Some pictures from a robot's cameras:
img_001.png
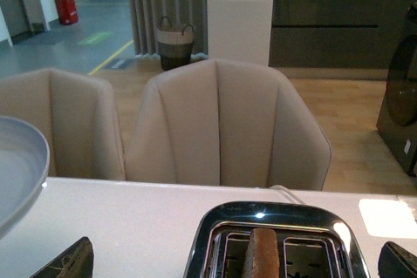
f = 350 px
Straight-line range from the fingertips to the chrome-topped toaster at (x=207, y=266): 0.208 meters.
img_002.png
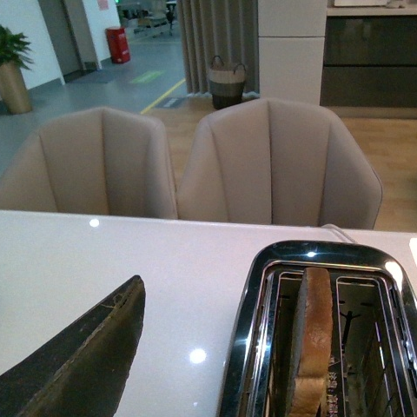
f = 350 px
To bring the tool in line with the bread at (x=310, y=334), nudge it right.
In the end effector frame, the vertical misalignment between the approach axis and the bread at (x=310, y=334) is 0.106 meters down.
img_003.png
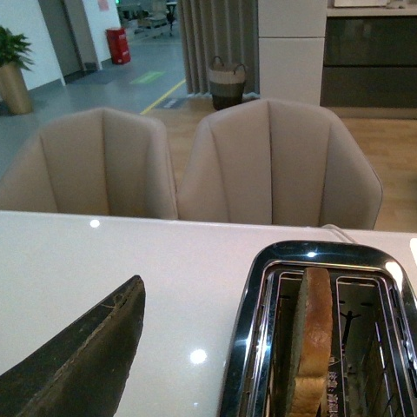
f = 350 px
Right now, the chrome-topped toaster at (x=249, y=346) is 0.183 meters from the gripper tips.
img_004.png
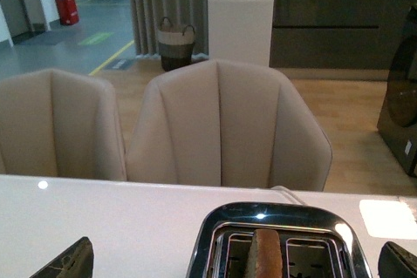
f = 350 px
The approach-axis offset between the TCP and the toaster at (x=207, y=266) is 0.144 meters.
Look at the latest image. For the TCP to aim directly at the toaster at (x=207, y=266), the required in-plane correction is 0.007 meters to the left and 0.150 meters down.
